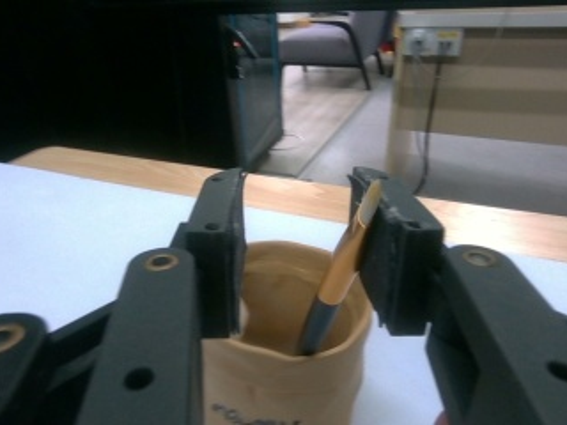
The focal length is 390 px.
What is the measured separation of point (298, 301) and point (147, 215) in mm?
219

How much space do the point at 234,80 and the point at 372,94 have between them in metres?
1.837

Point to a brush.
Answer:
(335, 280)

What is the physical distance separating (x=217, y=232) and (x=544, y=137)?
4.995 ft

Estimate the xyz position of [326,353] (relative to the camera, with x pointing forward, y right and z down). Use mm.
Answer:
(133, 15, 48)

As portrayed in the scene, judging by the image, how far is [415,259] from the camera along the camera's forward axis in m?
0.082

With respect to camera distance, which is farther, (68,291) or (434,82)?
(434,82)

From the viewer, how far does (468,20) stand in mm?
1192

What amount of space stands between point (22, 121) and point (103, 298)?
1.233 metres

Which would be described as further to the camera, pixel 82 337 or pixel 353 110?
pixel 353 110

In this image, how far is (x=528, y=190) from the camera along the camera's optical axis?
1744 mm

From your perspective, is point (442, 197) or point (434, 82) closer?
point (434, 82)

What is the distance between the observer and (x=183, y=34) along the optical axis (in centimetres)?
124.7

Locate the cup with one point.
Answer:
(286, 353)

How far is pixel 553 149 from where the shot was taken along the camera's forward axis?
6.797ft

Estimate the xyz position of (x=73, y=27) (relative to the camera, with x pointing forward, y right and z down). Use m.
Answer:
(1.257, -0.704, -0.621)

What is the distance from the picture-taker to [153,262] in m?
0.070

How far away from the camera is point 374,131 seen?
7.731ft

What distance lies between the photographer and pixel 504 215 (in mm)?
363
